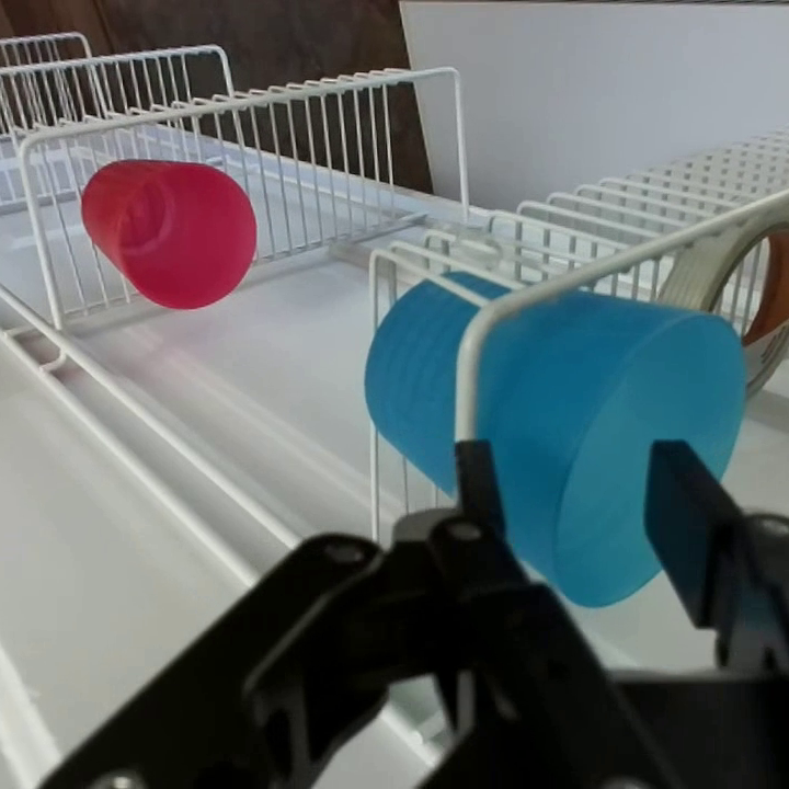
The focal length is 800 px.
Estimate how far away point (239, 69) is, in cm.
129.5
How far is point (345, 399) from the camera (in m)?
0.418
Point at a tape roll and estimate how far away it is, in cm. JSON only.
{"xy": [773, 286], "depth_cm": 36.7}
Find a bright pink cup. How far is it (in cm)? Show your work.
Position in the image: (164, 209)
Opposite edges: (165, 305), (171, 162)
Size in the image = sqrt((171 - 165)^2 + (305 - 162)^2) = 143 px
True size ≈ 7.8 cm
Distance from the camera = focal length * true size / size in the image = 800 * 7.8 / 143 = 43.6 cm
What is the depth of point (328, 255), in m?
0.599
